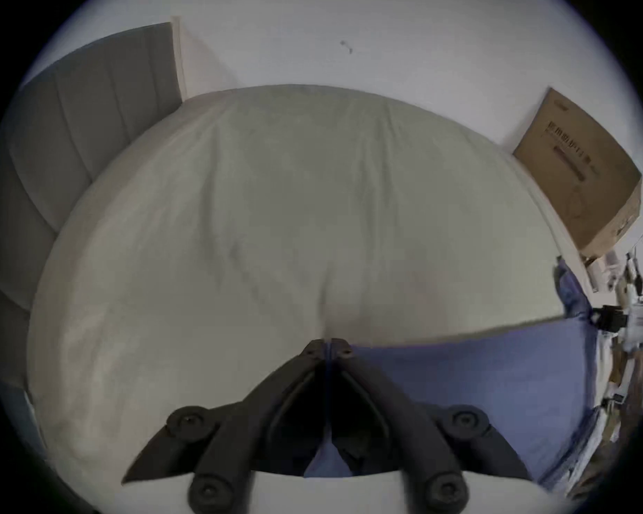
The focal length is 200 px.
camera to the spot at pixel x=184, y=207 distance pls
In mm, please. 174 millimeters.
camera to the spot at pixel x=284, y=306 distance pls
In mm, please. 132 millimeters.
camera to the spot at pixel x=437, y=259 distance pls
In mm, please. 166 millimeters.
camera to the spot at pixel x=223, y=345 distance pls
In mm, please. 112 millimeters.
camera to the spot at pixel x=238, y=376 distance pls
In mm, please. 103 millimeters.
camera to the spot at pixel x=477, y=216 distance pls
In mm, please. 215 millimeters.
